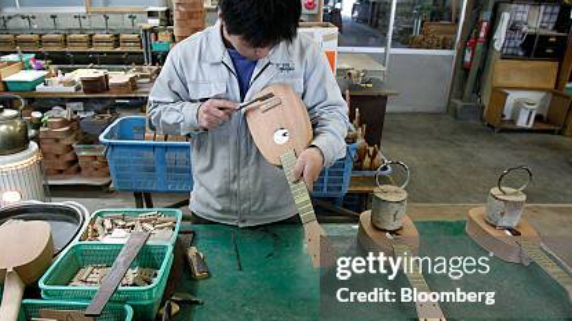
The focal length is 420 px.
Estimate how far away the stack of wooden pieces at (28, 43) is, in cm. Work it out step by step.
Edge pixels: (15, 42), (40, 42)
Real size parallel to the image plane ≈ 37.1 cm
Size in the image = 40 − 15 = 25 px
Distance = focal length × real size ÷ size in the image = 420 × 37.1 ÷ 25 = 623.3 cm
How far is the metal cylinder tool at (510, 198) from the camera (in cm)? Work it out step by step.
Edge pixels: (516, 165), (497, 228)
Real size parallel to the image plane ≈ 22.8 cm
Size in the image = √((516 − 497)² + (228 − 165)²) = 66 px
Distance = focal length × real size ÷ size in the image = 420 × 22.8 ÷ 66 = 145.1 cm
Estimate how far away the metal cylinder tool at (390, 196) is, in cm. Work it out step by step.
Edge pixels: (395, 160), (385, 231)
Real size parallel to the image plane ≈ 25.4 cm
Size in the image = √((395 − 385)² + (231 − 160)²) = 72 px
Distance = focal length × real size ÷ size in the image = 420 × 25.4 ÷ 72 = 148.2 cm
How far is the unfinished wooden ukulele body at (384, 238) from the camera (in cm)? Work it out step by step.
Edge pixels: (357, 236), (419, 236)
Real size parallel to the image plane ≈ 22.2 cm
Size in the image = 419 − 357 = 62 px
Distance = focal length × real size ÷ size in the image = 420 × 22.2 ÷ 62 = 150.4 cm
